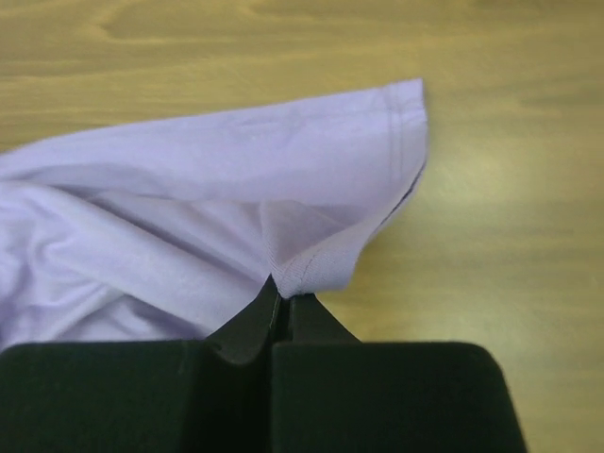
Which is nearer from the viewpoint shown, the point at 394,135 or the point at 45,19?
the point at 394,135

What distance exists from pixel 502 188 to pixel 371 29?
0.401ft

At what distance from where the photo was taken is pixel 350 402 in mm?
31

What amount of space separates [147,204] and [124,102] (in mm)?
77

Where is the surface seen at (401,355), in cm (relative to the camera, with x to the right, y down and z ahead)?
(0.9, 1.1, 3.3)

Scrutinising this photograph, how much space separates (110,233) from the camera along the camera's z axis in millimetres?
230

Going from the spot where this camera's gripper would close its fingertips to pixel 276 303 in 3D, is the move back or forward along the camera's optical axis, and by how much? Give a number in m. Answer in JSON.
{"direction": "back", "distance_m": 0.042}

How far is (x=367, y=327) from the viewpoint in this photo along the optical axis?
0.232m

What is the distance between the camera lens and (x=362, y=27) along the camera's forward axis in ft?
0.731

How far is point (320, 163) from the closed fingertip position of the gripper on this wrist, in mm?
100

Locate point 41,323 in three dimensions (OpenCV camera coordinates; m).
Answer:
(-0.179, 0.064, 0.248)

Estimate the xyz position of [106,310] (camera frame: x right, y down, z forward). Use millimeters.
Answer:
(-131, 55, 243)

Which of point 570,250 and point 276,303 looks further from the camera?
point 570,250

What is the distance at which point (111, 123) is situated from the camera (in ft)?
0.847

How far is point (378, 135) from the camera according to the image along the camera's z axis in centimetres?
22.1

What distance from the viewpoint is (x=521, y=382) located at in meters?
0.216

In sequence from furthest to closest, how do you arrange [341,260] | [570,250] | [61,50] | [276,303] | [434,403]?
[61,50] → [570,250] → [341,260] → [276,303] → [434,403]

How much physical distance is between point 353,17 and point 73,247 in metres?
0.228

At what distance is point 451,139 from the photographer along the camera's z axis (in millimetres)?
217

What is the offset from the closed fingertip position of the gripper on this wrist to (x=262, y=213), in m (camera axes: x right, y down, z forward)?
(-0.019, -0.028, 0.070)

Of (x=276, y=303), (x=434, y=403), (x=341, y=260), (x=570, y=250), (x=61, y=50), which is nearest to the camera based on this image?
(x=434, y=403)

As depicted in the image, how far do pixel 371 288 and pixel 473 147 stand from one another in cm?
10.3

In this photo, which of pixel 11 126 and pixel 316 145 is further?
pixel 11 126

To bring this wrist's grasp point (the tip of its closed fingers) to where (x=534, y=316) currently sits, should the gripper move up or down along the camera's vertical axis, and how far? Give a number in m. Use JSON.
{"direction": "down", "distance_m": 0.032}

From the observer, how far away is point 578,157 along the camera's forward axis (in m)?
0.204

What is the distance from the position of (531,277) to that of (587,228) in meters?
0.040

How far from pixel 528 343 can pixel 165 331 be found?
0.219 meters
